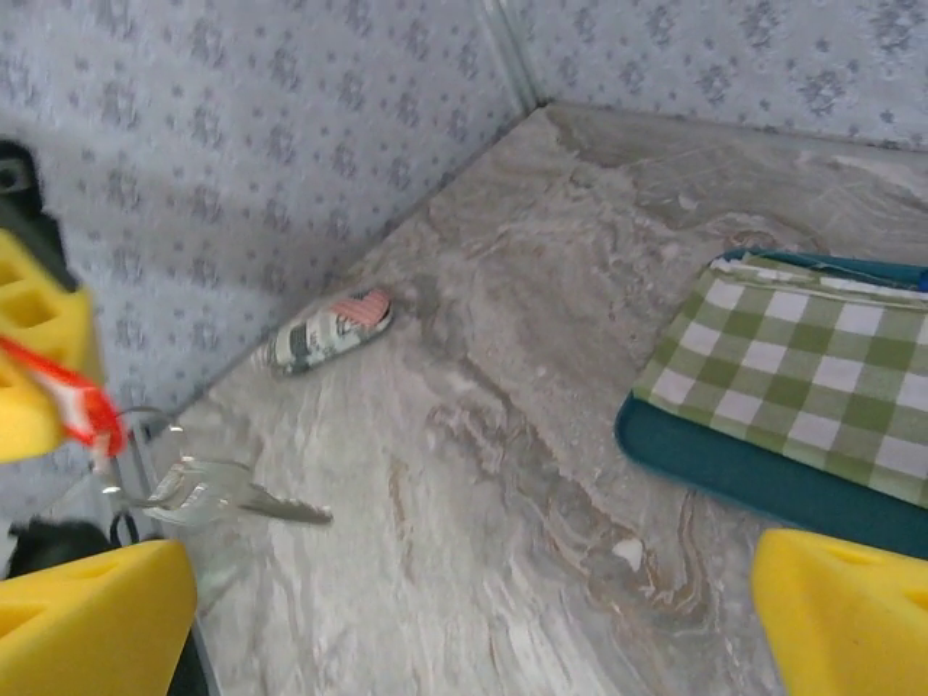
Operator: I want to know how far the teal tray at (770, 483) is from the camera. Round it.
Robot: Around 14 inches
